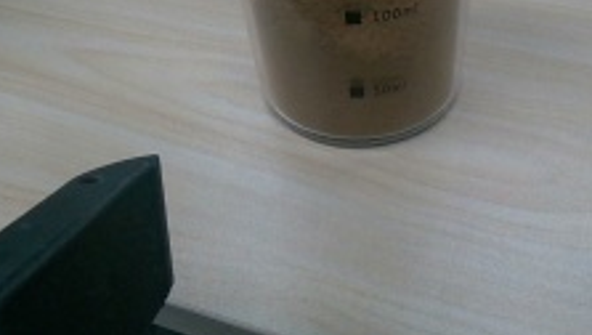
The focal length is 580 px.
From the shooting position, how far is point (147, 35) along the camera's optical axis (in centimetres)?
23.9

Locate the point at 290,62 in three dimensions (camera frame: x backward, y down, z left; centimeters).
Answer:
(-17.0, -3.1, 0.1)

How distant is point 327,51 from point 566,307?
9.2 cm

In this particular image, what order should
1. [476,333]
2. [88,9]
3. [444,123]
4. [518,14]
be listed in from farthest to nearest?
[88,9] > [518,14] > [444,123] > [476,333]

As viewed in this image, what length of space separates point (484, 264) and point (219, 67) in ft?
0.402

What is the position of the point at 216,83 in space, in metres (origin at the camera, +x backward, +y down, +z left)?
(-0.214, -0.030, 0.028)

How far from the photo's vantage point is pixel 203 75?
21.8 cm

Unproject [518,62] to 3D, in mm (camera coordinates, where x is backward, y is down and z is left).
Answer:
(-203, -39, -83)

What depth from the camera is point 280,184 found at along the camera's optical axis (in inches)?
7.00

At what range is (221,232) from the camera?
16.9cm

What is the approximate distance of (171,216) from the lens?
6.88 inches

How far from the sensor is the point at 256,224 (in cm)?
16.9

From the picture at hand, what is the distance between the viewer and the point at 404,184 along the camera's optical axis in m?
0.171

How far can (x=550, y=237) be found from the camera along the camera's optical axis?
0.500 ft

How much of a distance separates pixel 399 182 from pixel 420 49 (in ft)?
0.132

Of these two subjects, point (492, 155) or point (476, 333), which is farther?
point (492, 155)

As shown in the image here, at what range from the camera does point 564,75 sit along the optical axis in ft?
0.643

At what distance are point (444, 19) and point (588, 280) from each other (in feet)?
0.267

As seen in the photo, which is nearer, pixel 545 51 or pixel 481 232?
pixel 481 232

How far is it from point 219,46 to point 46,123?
2.57 inches

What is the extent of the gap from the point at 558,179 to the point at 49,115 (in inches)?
6.70

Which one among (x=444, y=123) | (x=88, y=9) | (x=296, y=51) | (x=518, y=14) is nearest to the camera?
(x=296, y=51)

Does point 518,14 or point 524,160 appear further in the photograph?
point 518,14
